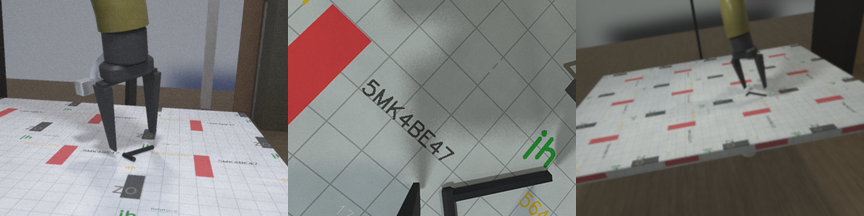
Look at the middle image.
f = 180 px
the hex key @ x=489, y=188 camera depth - 10.4 centimeters
real distance the hex key @ x=489, y=188 to the spot at x=334, y=131 - 9.3 centimeters
depth to the spot at x=334, y=131 - 9.5 centimeters
the spot at x=385, y=21 to the spot at x=441, y=65 dist - 3.9 centimeters
the spot at x=298, y=4 distance from viewpoint - 9.0 centimeters
distance from camera to the spot at x=441, y=65 - 10.3 centimeters
the spot at x=385, y=21 observed depth - 9.7 centimeters
range to the spot at x=569, y=17 - 11.6 centimeters
